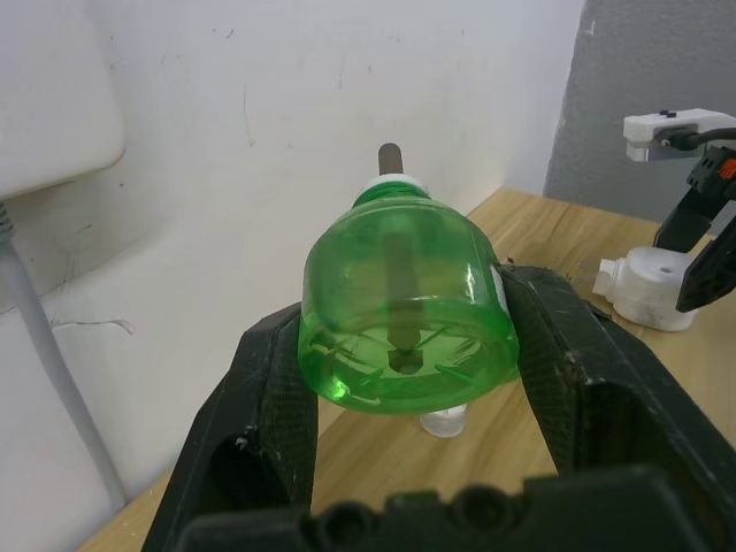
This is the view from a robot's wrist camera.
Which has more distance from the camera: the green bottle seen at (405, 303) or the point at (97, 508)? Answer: the point at (97, 508)
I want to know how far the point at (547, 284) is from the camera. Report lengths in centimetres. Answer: 8.6 centimetres
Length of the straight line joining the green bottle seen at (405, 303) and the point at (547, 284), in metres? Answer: 0.029 metres
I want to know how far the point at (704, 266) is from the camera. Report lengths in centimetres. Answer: 26.7 centimetres
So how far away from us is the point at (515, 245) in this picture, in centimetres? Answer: 47.4 centimetres
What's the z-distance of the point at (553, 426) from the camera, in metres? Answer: 0.074 metres
